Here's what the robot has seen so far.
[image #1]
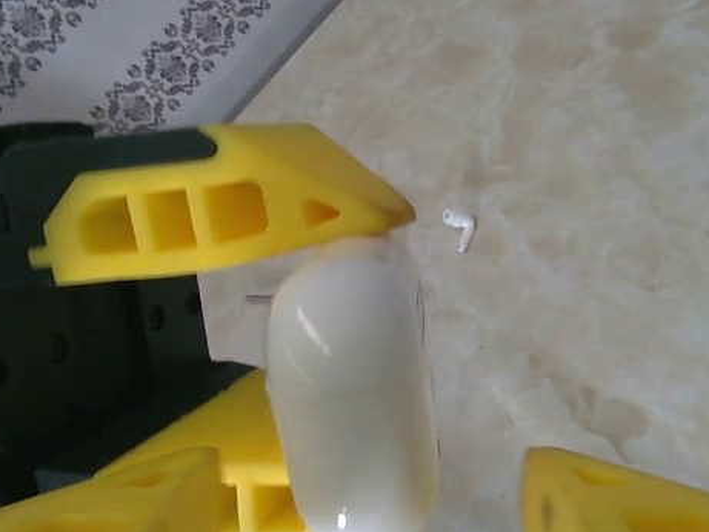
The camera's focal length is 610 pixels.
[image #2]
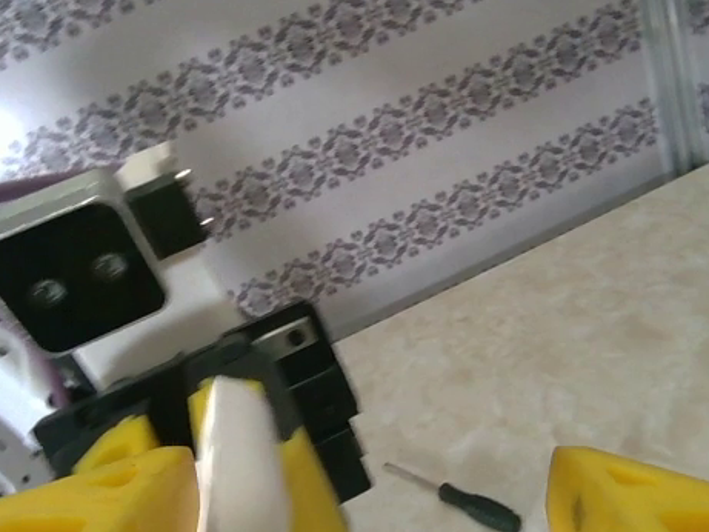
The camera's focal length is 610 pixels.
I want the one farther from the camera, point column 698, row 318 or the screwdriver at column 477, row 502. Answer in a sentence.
Point column 698, row 318 is farther.
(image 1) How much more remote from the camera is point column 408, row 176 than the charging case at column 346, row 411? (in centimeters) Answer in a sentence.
Depth difference is 39.6 centimeters.
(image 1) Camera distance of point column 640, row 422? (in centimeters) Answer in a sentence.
I'd estimate 30.6 centimeters.
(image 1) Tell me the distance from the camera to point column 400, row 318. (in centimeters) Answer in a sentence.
It's roughly 9.0 centimeters from the lens.
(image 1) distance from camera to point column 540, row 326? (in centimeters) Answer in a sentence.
That's 36.1 centimeters.
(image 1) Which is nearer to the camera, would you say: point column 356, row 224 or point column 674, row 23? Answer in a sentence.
Point column 356, row 224 is in front.
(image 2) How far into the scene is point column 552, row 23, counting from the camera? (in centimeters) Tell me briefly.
Estimated at 71.4 centimeters.
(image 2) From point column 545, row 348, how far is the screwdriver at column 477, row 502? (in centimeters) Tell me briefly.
Close to 19.7 centimeters.
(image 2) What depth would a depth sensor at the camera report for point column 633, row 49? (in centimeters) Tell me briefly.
74.7 centimeters or so.
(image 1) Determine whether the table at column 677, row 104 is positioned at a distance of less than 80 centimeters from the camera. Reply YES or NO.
YES
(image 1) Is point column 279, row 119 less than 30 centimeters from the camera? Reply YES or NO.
NO
